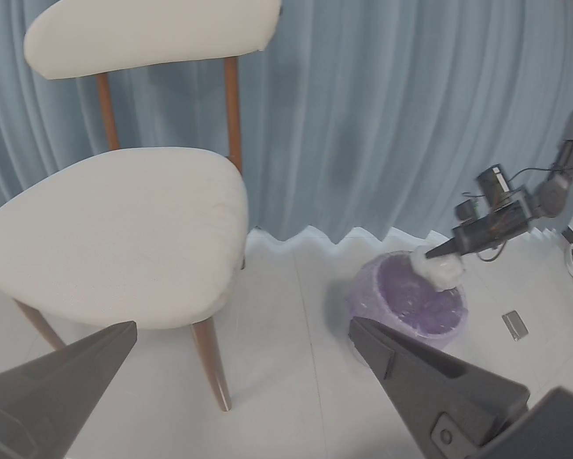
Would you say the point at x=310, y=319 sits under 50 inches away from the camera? Yes.
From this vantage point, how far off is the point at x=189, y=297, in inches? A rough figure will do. 8
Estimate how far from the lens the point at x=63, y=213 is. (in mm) 224
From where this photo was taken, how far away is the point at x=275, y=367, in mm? 538
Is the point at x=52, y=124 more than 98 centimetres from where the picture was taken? No.
